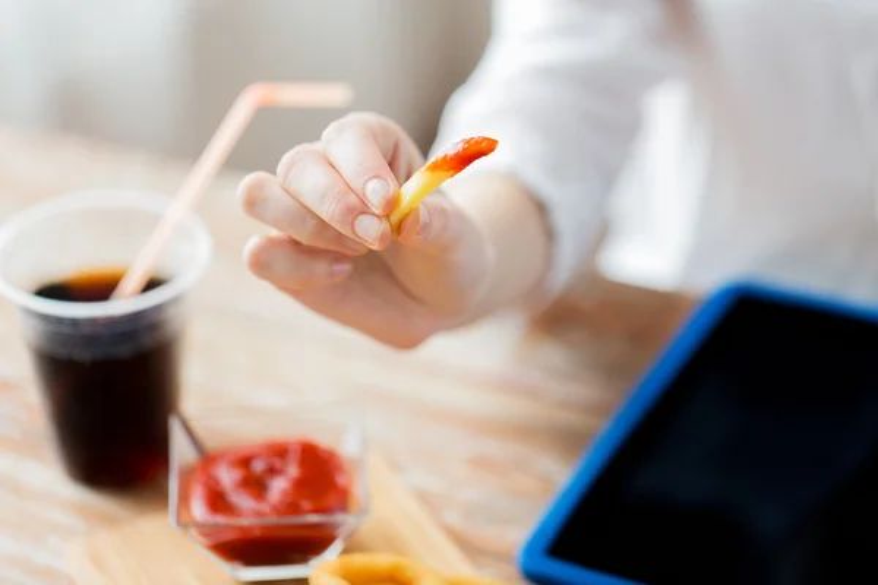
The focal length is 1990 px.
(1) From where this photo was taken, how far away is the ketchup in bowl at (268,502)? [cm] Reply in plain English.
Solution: In camera coordinates, the ketchup in bowl at (268,502) has a depth of 76.9 centimetres.
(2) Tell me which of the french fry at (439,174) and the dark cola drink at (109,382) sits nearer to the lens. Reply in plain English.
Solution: Depth-wise, of the french fry at (439,174) and the dark cola drink at (109,382), the nearer is the french fry.
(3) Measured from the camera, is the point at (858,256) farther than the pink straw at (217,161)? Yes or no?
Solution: yes
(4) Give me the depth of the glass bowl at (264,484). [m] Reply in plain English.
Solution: The glass bowl at (264,484) has a depth from the camera of 0.781 metres.
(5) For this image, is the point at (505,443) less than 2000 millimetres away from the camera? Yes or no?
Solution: yes
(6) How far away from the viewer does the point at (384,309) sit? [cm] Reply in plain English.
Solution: The point at (384,309) lies at roughly 78.9 centimetres from the camera.
